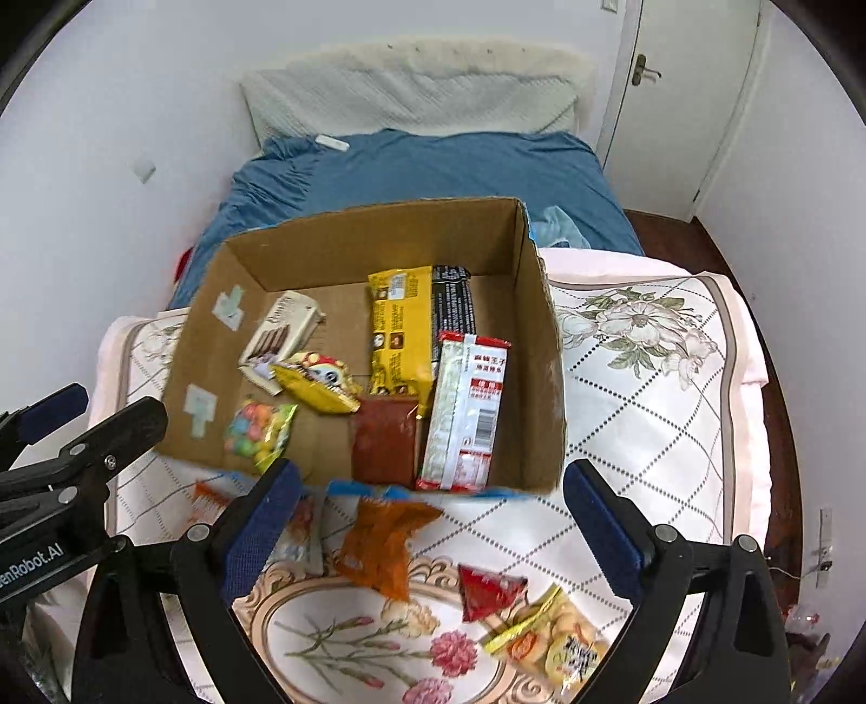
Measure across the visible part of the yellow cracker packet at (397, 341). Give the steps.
Actual size ≈ 5.5 cm
Opposite edges: (372, 341), (431, 341)
Apparent size = 431 - 372 = 59 px
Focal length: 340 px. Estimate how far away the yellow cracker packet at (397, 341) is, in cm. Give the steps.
Depth = focal length * actual size / apparent size = 340 * 5.5 / 59 = 31.7 cm
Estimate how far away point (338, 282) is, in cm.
38.2
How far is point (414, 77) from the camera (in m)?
0.97
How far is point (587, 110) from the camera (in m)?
1.06
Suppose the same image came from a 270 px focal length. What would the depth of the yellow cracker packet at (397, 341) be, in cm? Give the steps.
Depth = focal length * actual size / apparent size = 270 * 5.5 / 59 = 25.2 cm
